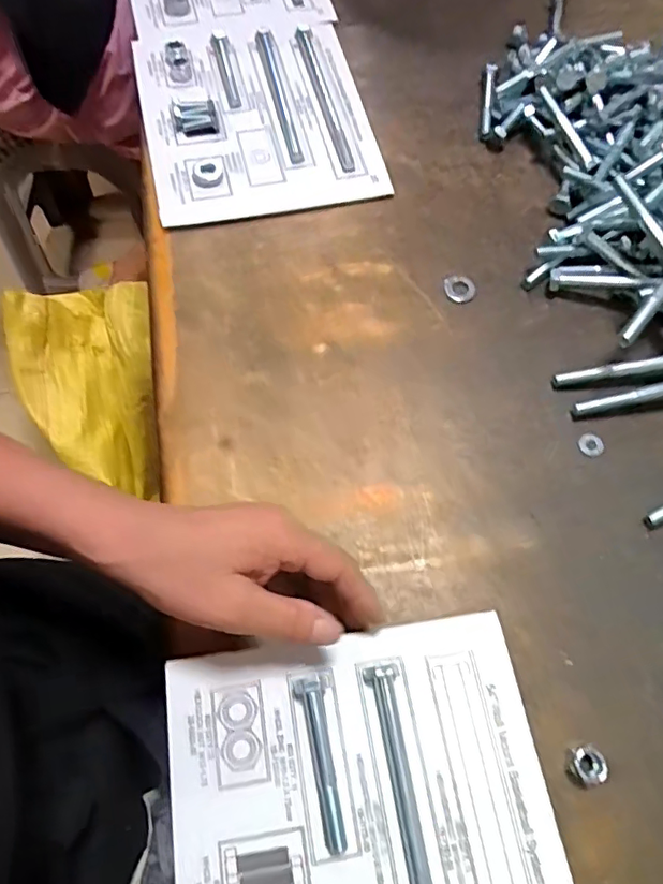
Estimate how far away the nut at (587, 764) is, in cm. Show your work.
Opposite edges: (586, 744), (586, 789)
True size ≈ 2.4 cm
Size in the image = 789 - 744 = 45 px
Focal length ≈ 600 px
Distance = focal length × true size / size in the image = 600 × 2.4 / 45 = 32.0 cm
